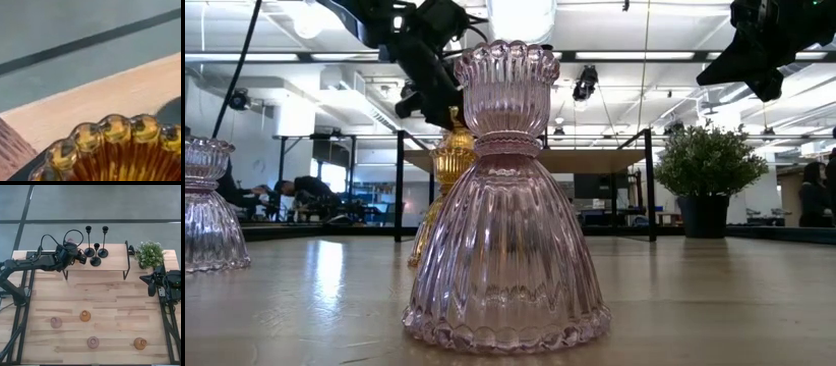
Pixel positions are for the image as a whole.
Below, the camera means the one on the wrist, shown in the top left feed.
Calculate the distance from the surface at 0,20 to the surface at 37,141. [millimetres] Just the number.
1879

Tell me: the surface at 92,91 or the surface at 136,131, which is nearer the camera?
surface at 136,131

How much distance separates the camera from the surface at 37,141, in millimetres? Just the number.
184

please estimate depth for the surface at 21,146
[millimetres] Just the number.
149

